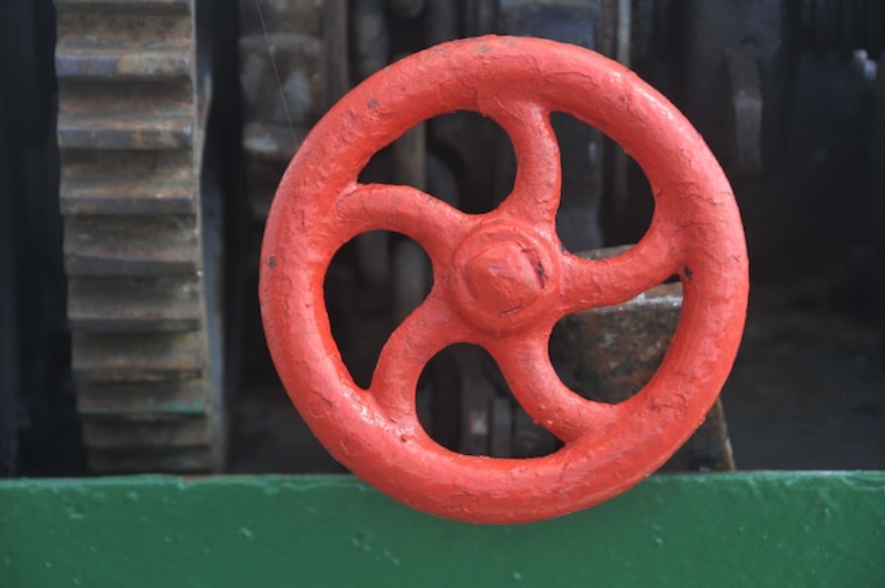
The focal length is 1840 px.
For my lab report, what is the width of the central nut seen at 505,277?
1.2 inches.

Let's figure out how wide the red handwheel seen at 502,279 is.
7.9 inches.

How far should the jaws open to grab the curved spoke seen at 402,215?
0.8 inches.

